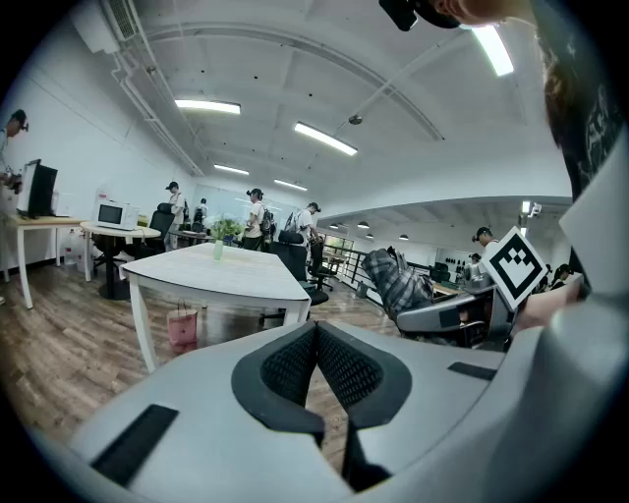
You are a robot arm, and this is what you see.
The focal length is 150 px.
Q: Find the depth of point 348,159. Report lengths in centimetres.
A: about 450.7 centimetres
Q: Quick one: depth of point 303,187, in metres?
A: about 5.914 metres
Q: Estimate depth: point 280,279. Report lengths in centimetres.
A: about 87.2 centimetres
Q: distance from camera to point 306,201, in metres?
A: about 7.128 metres
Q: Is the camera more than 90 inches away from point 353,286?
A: yes
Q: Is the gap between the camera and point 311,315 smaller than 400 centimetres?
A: yes
